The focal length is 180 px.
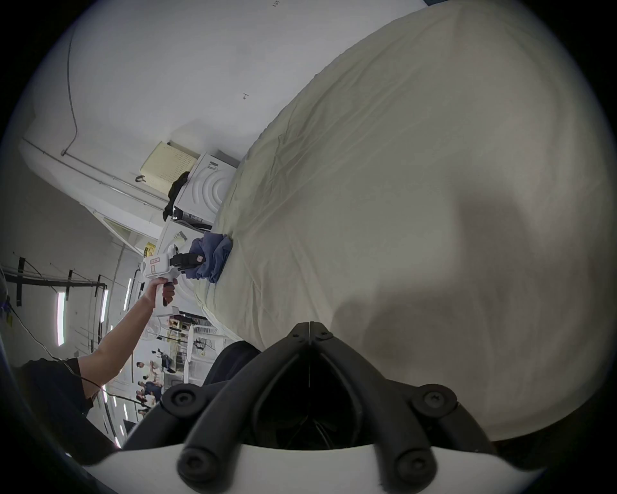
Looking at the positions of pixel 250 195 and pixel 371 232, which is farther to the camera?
pixel 250 195

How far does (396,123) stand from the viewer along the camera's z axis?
0.140m

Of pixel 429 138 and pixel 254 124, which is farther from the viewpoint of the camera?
pixel 254 124

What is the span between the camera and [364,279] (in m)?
0.125

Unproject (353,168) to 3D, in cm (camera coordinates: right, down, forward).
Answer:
(4.6, -8.1, 17.2)

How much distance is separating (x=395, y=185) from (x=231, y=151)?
1686 mm

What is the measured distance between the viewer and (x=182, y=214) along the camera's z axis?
1120 mm

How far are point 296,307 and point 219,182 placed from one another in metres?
1.450

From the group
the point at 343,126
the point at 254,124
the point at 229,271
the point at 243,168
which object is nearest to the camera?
the point at 343,126

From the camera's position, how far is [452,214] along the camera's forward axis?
87 mm

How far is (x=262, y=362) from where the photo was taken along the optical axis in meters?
0.067

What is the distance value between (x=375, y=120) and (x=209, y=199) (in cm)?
136.5

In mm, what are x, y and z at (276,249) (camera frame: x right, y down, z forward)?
(-43, 3, 242)

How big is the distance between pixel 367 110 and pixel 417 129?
0.095 metres

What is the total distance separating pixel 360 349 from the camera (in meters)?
0.107

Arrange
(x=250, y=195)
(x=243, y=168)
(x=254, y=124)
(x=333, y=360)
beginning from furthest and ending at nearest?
(x=254, y=124) > (x=243, y=168) > (x=250, y=195) > (x=333, y=360)

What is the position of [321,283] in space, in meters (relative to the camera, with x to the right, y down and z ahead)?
(0.011, 0.031, 0.157)

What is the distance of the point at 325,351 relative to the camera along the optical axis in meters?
0.076

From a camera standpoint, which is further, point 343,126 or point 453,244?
point 343,126

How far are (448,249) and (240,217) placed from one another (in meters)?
0.480

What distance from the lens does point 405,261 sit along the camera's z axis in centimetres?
10.4

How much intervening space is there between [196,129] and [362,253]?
1.734 m

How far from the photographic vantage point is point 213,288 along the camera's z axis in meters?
0.487
